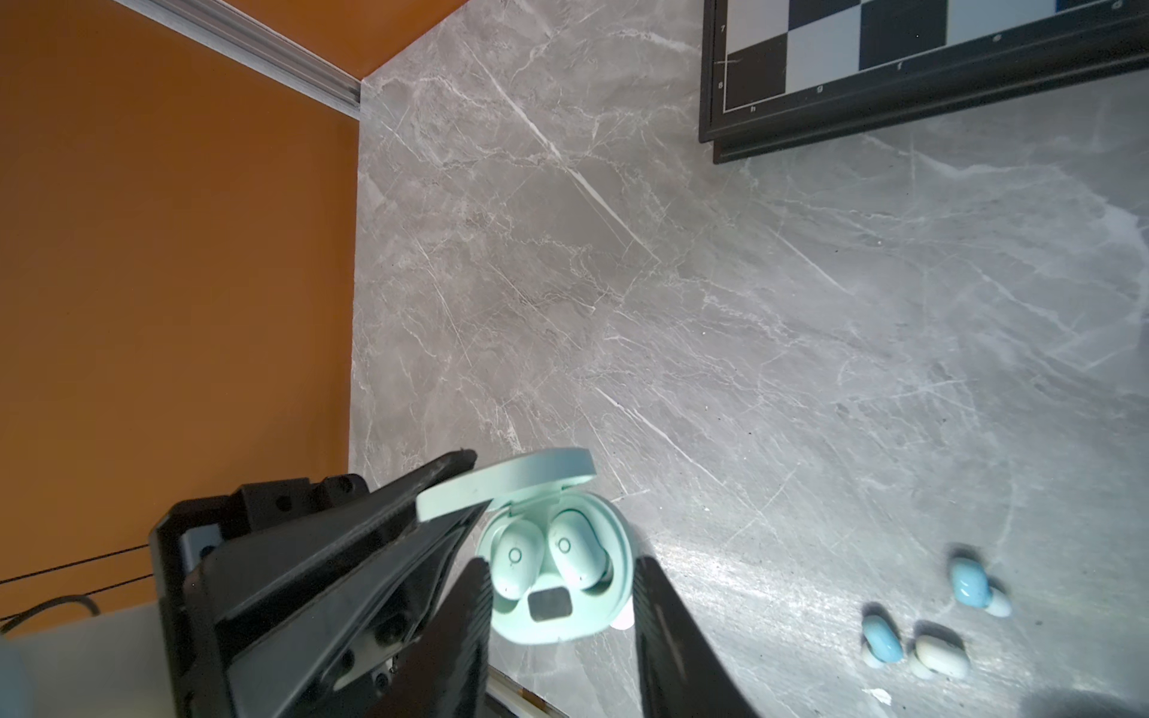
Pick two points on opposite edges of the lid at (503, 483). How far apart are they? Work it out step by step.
True size ≈ 5.3 cm
Edges: (416, 508), (591, 459)
Apparent size = √((591 − 416)² + (508 − 459)²) = 182 px
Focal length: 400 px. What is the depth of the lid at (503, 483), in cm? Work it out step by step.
Distance from the camera = focal length × true size / apparent size = 400 × 5.3 / 182 = 11.6 cm
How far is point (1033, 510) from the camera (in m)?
0.204
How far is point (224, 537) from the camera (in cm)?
14.6
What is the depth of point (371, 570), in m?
0.115
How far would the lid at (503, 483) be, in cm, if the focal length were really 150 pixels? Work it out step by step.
Distance from the camera = focal length × true size / apparent size = 150 × 5.3 / 182 = 4.4 cm
